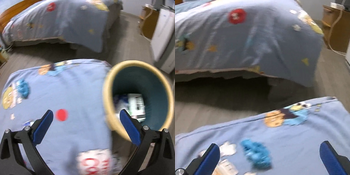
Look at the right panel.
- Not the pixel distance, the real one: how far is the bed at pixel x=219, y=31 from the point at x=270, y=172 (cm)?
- 55.9 cm.
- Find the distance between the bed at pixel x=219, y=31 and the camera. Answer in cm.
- 52.5 cm.
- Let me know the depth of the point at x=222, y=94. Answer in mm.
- 784 mm.
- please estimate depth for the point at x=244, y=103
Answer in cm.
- 71.8 cm.
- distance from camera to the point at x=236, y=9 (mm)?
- 484 mm.
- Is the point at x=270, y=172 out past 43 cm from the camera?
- No.
